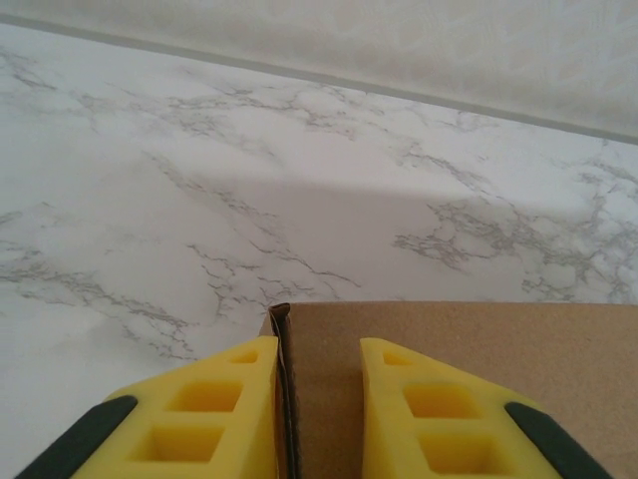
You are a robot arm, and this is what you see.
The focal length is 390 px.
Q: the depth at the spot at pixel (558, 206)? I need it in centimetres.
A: 38.4 cm.
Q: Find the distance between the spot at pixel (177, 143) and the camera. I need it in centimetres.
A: 29.9 cm.
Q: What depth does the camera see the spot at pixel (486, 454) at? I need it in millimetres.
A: 58 mm.
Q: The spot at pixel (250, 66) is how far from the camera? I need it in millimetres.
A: 363 mm.
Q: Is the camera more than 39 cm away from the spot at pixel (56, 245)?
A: No.
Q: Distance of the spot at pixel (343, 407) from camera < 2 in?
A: No.
